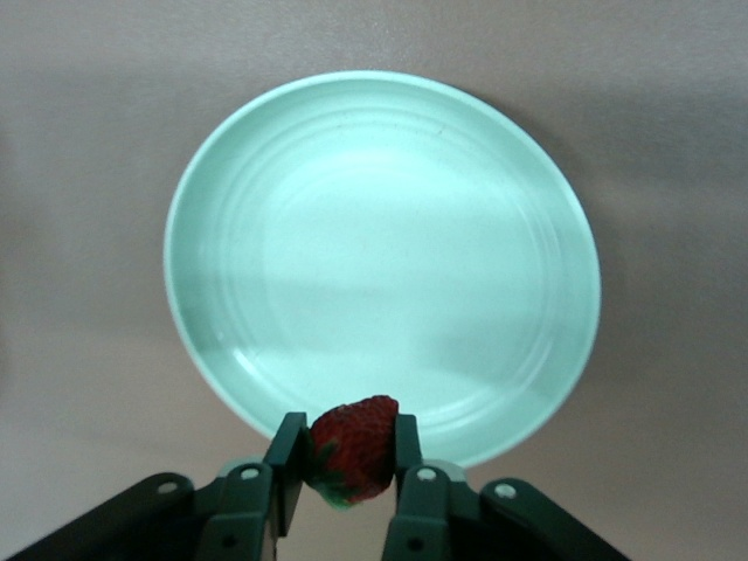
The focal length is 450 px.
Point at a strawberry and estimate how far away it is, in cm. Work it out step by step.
Position in the image: (353, 450)
Opposite edges: (346, 506), (352, 404)
Size in pixels = √((352 − 346)² + (506 − 404)²) = 102 px
True size ≈ 3.1 cm
Distance from the camera = focal length × true size ÷ size in pixels = 450 × 3.1 ÷ 102 = 13.7 cm
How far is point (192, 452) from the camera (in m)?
0.308
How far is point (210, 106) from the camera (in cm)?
21.1
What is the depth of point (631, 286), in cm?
20.7
